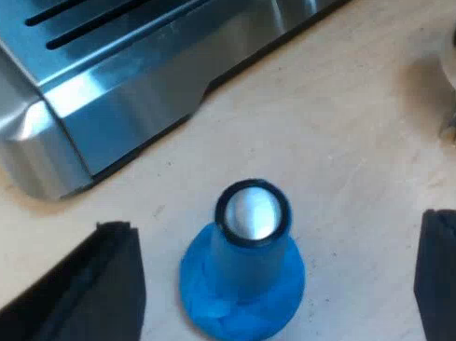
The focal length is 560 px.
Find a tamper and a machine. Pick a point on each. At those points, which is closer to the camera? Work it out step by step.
Tamper: pixel (242, 282), depth ≈ 19.6 cm
Machine: pixel (145, 35), depth ≈ 23.4 cm
Depths: 19.6 < 23.4
Closer: tamper
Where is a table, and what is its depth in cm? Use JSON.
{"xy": [359, 147], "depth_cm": 27.9}
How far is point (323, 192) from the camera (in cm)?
26.4
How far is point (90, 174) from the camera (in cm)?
23.5
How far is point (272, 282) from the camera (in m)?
0.21
